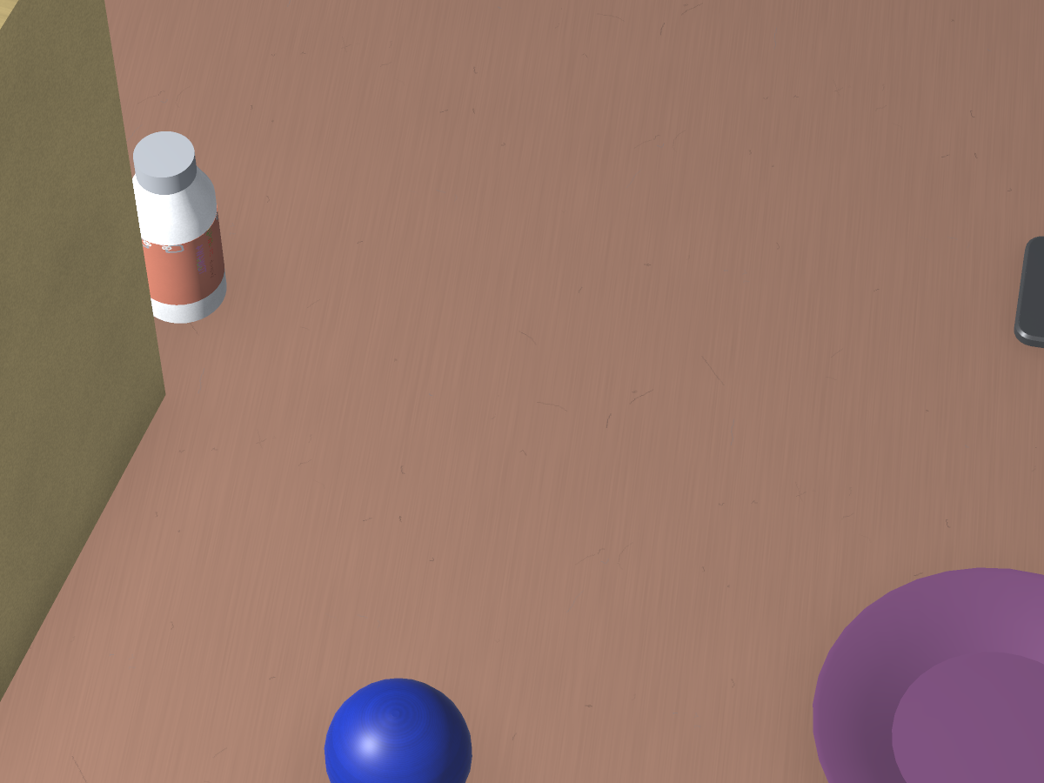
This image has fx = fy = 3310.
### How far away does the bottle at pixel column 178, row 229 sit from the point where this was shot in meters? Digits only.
1.63

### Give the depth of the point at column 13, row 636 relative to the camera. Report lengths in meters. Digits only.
1.54

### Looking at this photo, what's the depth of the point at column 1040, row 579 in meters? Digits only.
1.57

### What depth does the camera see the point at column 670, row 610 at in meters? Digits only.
1.58

